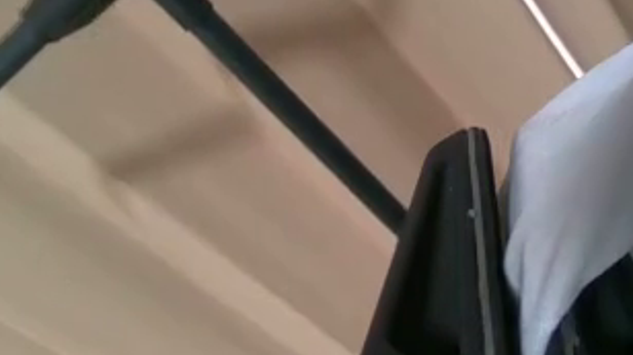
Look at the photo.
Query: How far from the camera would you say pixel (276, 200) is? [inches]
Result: Around 30.3 in.
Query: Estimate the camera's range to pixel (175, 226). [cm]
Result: Around 81.3 cm.
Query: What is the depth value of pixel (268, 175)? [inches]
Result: Around 29.7 in.
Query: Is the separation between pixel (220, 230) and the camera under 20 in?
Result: No.
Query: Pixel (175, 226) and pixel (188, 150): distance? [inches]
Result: Around 4.4 in.
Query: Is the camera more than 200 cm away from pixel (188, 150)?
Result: No.
